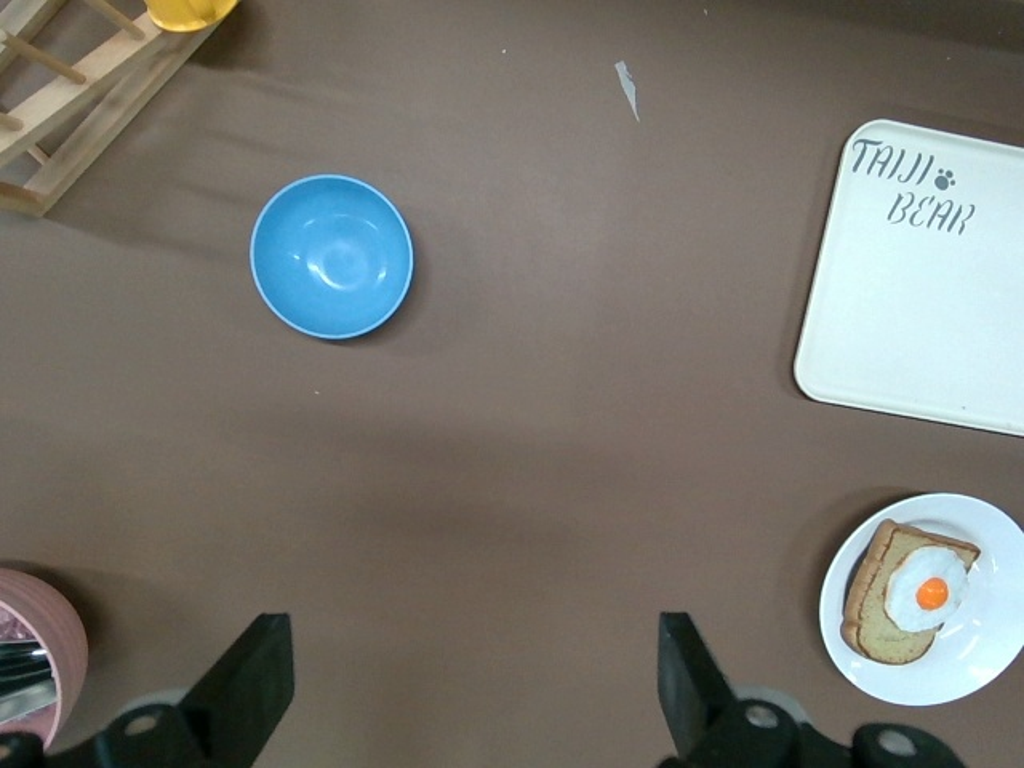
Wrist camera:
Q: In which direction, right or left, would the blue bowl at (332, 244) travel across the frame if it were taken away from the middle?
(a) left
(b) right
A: (a)
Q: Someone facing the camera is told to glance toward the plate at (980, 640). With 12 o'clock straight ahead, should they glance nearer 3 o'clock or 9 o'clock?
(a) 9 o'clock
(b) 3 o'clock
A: (a)
